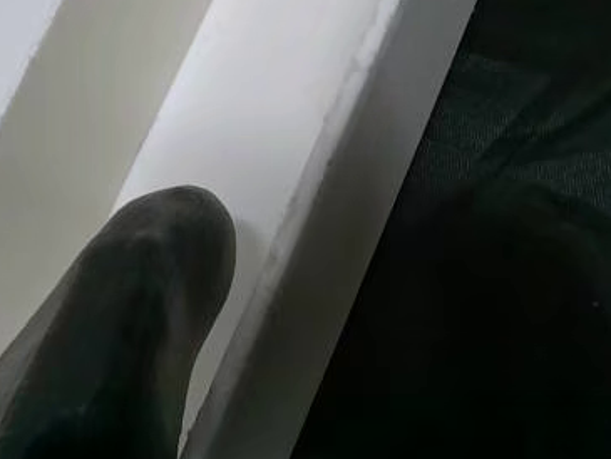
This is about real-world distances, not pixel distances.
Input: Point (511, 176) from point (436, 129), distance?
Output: 19 millimetres
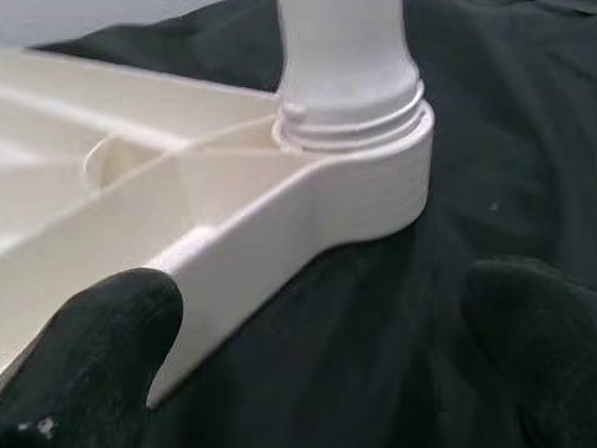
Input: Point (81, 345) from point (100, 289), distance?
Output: 17 millimetres
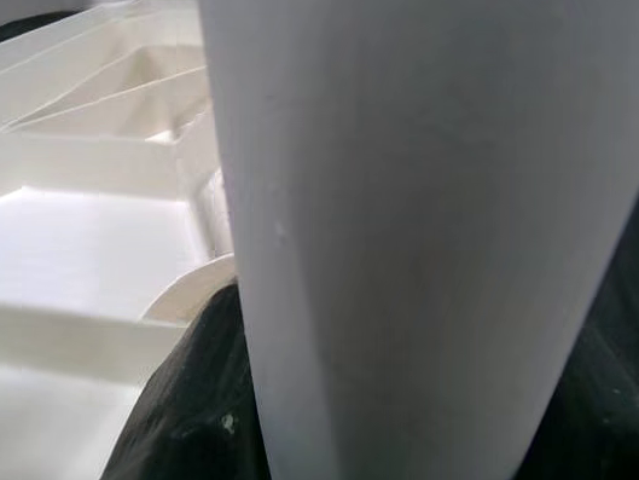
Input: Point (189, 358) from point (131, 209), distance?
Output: 175 millimetres
